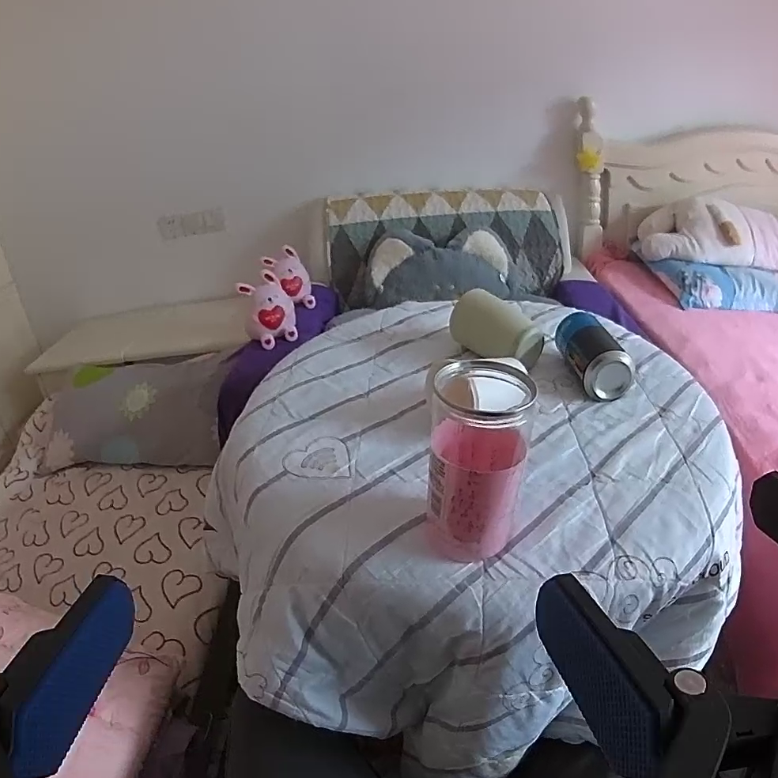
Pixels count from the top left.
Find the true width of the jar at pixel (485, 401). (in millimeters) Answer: About 62 millimeters.
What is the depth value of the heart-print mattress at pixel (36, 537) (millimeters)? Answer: I'd say 1056 millimeters.
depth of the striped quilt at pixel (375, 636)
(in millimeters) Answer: Depth: 366 millimeters.
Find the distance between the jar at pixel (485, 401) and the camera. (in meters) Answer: It's about 0.292 meters away.
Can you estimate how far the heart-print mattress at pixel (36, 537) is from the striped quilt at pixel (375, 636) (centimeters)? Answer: Estimated: 104.9 centimeters.
